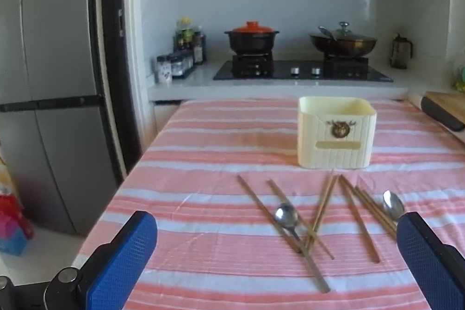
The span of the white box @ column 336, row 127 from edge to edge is 15.9 cm.
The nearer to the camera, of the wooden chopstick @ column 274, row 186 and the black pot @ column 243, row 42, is the wooden chopstick.
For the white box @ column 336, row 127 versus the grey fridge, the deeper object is the grey fridge.
